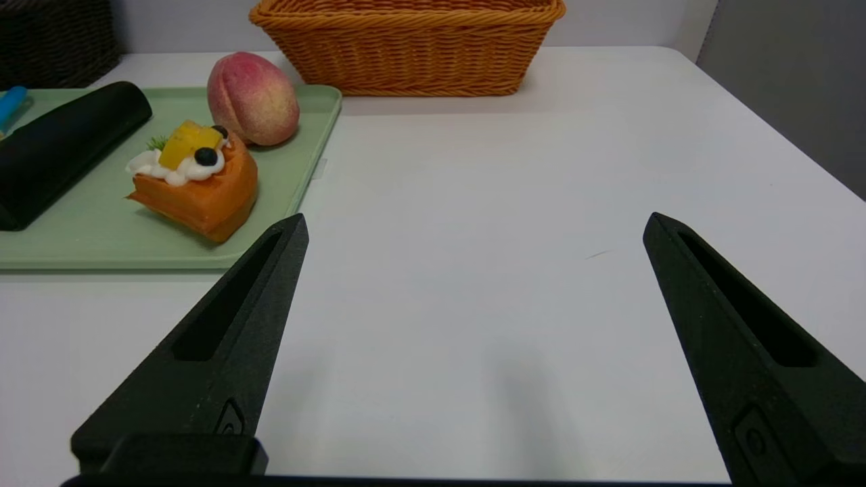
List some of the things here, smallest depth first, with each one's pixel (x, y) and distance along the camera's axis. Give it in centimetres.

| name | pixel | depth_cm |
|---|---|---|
| orange pastry | [203, 180] | 27.5 |
| green tray | [93, 226] | 30.4 |
| pink peach | [248, 95] | 33.8 |
| brown wicker basket | [364, 47] | 40.9 |
| dark wicker basket | [44, 43] | 44.1 |

